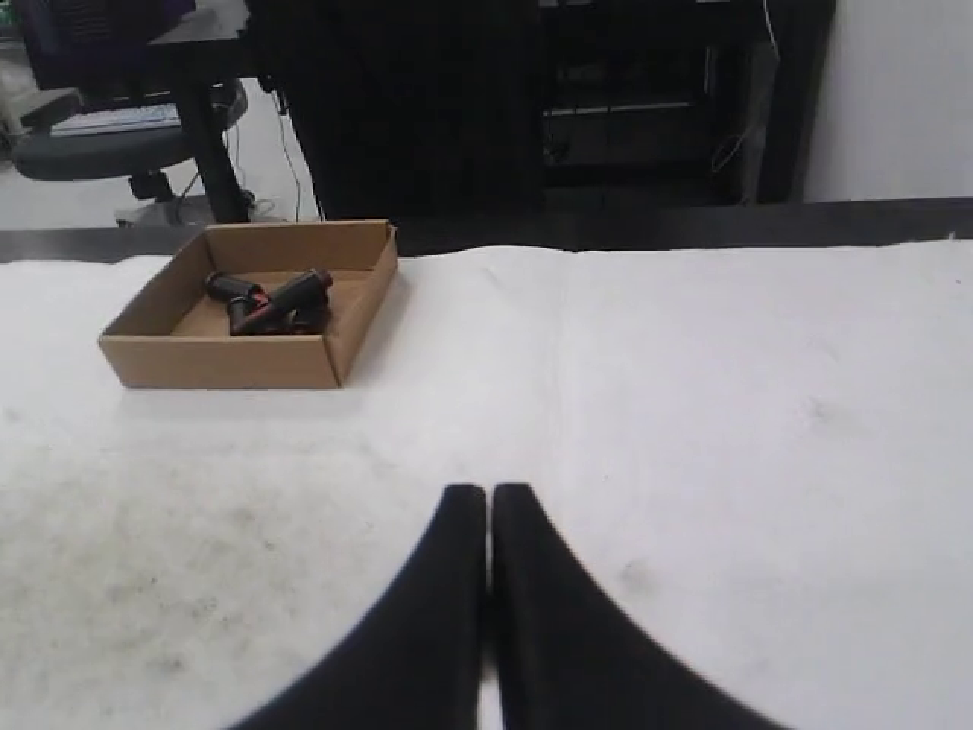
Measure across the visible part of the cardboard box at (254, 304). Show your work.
Real size: about 17.1 cm
Endpoints: (128, 304), (379, 304)
Size in pixels = 379 - 128 = 251 px
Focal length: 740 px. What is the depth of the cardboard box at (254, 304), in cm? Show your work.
Depth = focal length * real size / size in pixels = 740 * 17.1 / 251 = 50.4 cm
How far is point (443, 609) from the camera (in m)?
0.080
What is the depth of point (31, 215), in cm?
251.8
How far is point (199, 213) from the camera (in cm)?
228.5
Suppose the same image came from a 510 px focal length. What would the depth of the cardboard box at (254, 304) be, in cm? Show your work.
Depth = focal length * real size / size in pixels = 510 * 17.1 / 251 = 34.7 cm
